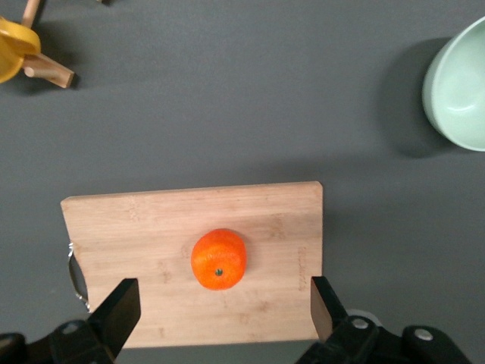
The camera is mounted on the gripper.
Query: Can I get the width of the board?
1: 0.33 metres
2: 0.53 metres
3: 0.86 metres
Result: 1
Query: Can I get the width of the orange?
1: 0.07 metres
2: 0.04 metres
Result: 1
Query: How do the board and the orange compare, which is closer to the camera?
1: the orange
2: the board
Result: 1
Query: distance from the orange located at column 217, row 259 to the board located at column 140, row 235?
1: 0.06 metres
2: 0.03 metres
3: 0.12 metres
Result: 3
